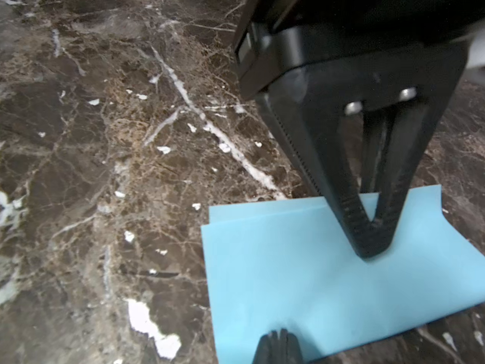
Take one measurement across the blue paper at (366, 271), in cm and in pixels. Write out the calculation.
Physical size: about 12.9 cm
Endpoints: (209, 295), (481, 254)
Apparent size = sqrt((481 - 209)^2 + (295 - 254)^2) = 275 px
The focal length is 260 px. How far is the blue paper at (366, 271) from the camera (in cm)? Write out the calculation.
Distance = focal length * physical size / apparent size = 260 * 12.9 / 275 = 12.2 cm
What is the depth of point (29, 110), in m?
0.168
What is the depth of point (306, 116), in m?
0.075
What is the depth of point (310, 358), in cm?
9.9
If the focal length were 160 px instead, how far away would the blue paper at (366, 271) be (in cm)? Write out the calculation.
Distance = focal length * physical size / apparent size = 160 * 12.9 / 275 = 7.5 cm
